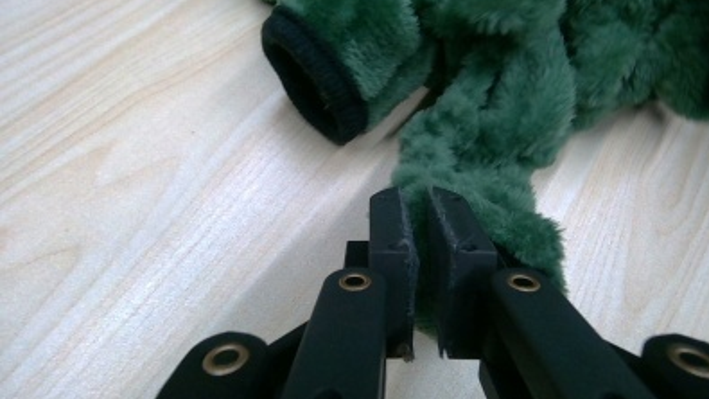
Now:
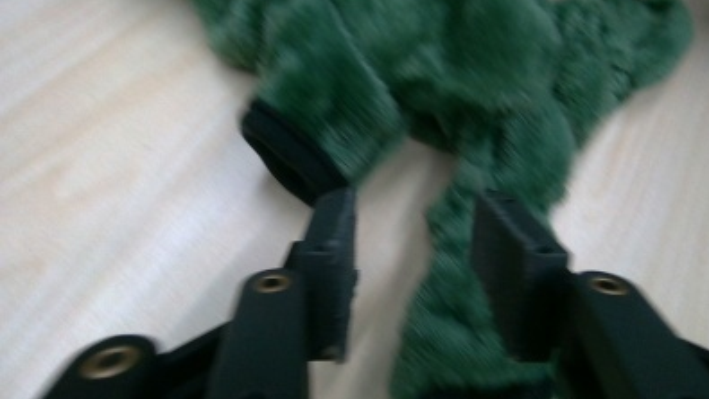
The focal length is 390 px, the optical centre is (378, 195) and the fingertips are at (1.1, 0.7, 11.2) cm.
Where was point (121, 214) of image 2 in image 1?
[164, 201]
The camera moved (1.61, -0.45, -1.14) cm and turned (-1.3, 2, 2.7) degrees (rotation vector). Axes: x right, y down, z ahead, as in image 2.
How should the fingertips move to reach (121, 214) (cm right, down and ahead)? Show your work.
Same point in image 1: (164, 201)
Lens distortion: small
Corrected for the turn = (164, 201) rotated by (1.3, -2, -2.7) degrees = (146, 203)
Disparity in x = 146 - 121 = 25 px
Pixels from centre = 146 - 378 = -232 px
Depth = (focal length · move right - pixels from centre · move ahead) / disparity = (390 · 1.61 - (-232) · (-1.14)) / 25 = (627.9 - 264.48) / 25 = 363.42 / 25 = 14.5 cm
Right of the camera = (x - centre x) · depth / focal length = (121 - 378) · 14.5 / 390 = -9.6 cm
Down from the camera = (y - centre y) · depth / focal length = (214 - 195) · 14.5 / 390 = 0.7 cm
From the fingertips = (right, down, depth) - fingertips = (-9.6, 0.7, 14.5) - (1.1, 0.7, 11.2) = (-10.7, 0.0, 3.3) cm
Between the fingers? no
